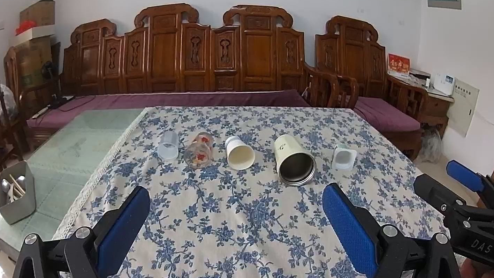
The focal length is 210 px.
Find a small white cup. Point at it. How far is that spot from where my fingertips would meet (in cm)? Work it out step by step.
Where the fingertips would meet: pixel (236, 181), depth ≈ 13.1 cm
Small white cup: pixel (240, 154), depth ≈ 53.7 cm
Ahead = object depth − fingertip depth = 53.7 − 13.1 = 40.6 cm
Right of the fingertips ≈ 0.8 cm
Down from the fingertips ≈ 3.6 cm
Total distance = √(ahead² + right² + down²) = √(40.6² + 0.8² + 3.6²) = 40.8 cm
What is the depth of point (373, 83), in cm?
154.6
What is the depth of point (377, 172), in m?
0.517
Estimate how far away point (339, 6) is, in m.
1.431
